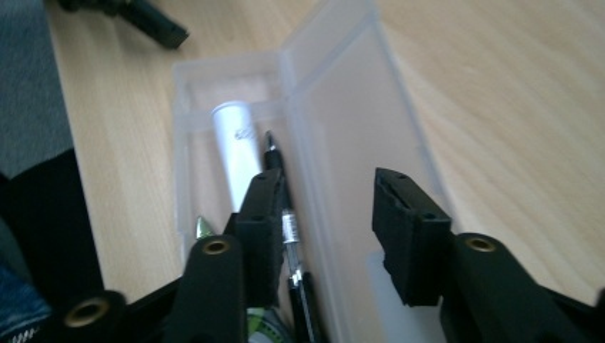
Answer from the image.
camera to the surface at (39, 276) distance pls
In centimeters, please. roughly 23.0 centimeters
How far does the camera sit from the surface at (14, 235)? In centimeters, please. roughly 24.5 centimeters
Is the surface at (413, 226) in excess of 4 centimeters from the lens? yes
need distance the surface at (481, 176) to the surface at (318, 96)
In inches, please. roughly 4.7 inches
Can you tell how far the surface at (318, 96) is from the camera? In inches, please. roughly 8.6 inches
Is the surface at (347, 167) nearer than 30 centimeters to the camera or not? yes
